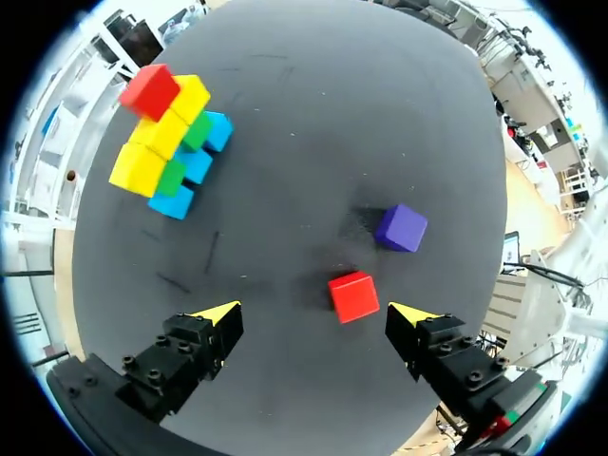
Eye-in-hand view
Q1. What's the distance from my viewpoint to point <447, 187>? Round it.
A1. I'd estimate 0.18 m.

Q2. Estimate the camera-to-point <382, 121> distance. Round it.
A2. Roughly 0.18 m from the viewpoint.

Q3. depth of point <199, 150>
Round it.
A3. Around 0.15 m.

